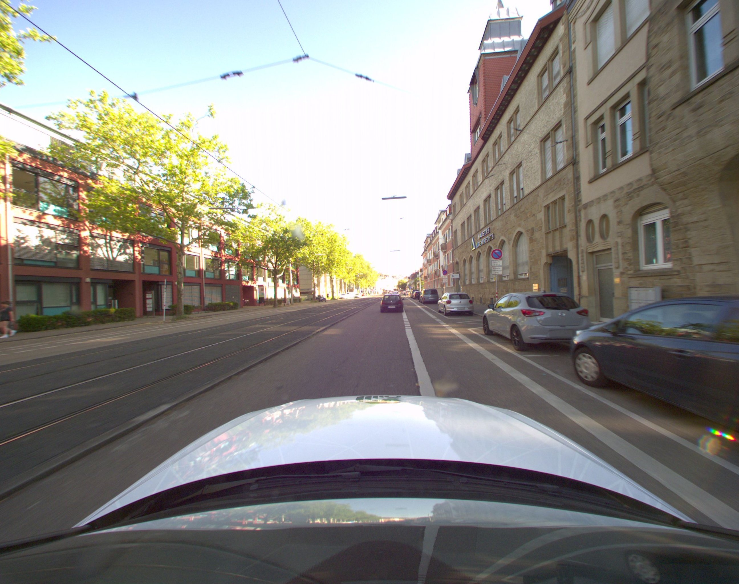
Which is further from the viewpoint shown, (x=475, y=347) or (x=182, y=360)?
(x=475, y=347)

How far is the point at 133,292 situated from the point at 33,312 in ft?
20.1

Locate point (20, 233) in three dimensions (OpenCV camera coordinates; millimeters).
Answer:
(-20218, -3189, 15778)

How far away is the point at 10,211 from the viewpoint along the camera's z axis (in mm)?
15187

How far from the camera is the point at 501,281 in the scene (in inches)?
783

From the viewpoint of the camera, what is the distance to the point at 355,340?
8.73m

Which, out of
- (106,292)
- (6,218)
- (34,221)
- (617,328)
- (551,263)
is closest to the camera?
(617,328)

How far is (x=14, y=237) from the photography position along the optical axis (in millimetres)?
15482

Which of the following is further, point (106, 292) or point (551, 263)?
point (106, 292)

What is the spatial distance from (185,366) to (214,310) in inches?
1088

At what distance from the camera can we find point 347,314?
1781cm

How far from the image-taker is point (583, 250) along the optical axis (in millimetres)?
10986

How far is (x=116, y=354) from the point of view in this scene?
287 inches

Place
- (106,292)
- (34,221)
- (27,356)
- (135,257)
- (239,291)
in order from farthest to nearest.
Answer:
(239,291) > (135,257) > (106,292) > (34,221) > (27,356)

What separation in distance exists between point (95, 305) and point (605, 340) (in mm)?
27982

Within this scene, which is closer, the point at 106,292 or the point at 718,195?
the point at 718,195

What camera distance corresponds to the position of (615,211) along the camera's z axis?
367 inches

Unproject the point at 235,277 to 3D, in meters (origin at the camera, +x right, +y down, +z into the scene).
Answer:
(-18.51, -1.62, 36.65)

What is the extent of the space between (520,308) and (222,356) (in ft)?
24.1

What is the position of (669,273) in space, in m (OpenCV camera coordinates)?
(8.05, -0.47, 7.56)

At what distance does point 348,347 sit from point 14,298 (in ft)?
67.3

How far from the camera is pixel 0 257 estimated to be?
49.0 ft

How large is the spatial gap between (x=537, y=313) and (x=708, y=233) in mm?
4160
